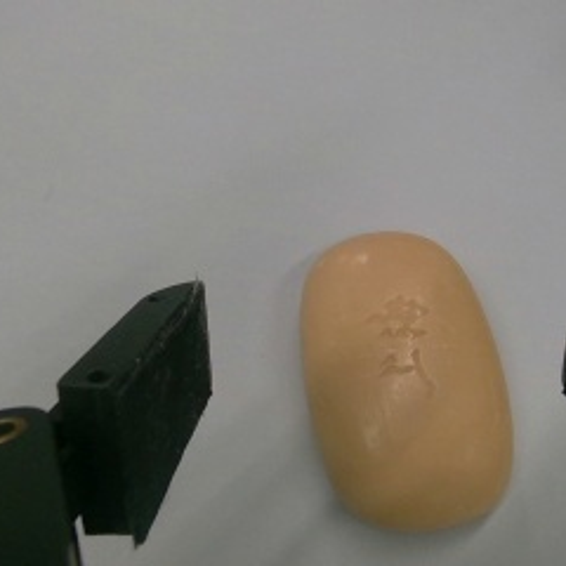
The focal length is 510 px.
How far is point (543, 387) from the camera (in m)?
0.165
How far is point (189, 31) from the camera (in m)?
0.258
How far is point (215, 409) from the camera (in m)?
0.162
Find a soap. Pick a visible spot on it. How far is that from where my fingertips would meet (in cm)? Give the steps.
Where the fingertips would meet: pixel (376, 317), depth ≈ 11.4 cm
Soap: pixel (399, 354), depth ≈ 14.4 cm
Ahead = object depth − fingertip depth = 14.4 − 11.4 = 3.0 cm
Right of the fingertips ≈ 0.9 cm
Down from the fingertips ≈ 1.3 cm
Distance = √(ahead² + right² + down²) = √(3.0² + 0.9² + 1.3²) = 3.4 cm
